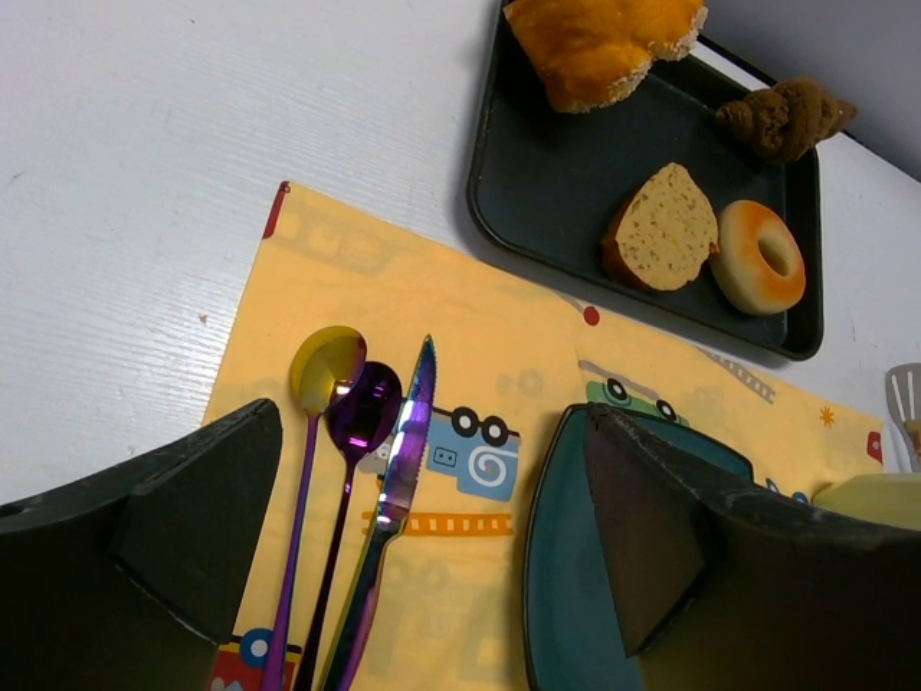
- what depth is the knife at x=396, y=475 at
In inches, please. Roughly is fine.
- 13 inches
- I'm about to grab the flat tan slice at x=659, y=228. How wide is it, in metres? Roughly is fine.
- 0.08 metres
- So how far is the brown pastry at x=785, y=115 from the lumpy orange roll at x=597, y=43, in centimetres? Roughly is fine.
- 23 centimetres
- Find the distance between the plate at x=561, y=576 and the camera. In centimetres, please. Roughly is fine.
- 34 centimetres
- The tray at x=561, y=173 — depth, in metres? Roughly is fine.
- 0.42 metres
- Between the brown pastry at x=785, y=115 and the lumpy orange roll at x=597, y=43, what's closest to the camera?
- The lumpy orange roll
